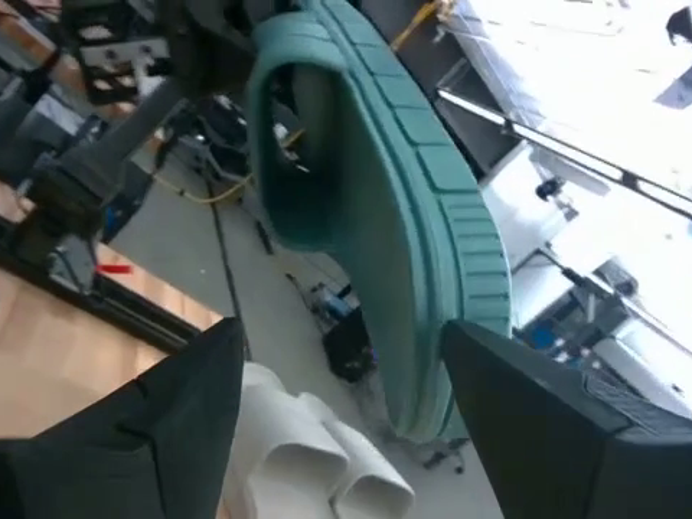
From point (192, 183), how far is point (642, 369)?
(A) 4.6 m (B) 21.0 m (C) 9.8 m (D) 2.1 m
A
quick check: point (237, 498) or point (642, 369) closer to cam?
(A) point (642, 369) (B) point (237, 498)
B
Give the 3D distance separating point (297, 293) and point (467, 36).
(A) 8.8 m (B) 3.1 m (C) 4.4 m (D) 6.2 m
B
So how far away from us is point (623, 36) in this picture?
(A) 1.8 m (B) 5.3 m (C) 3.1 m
C
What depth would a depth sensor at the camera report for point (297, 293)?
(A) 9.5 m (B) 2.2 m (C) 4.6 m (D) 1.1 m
C
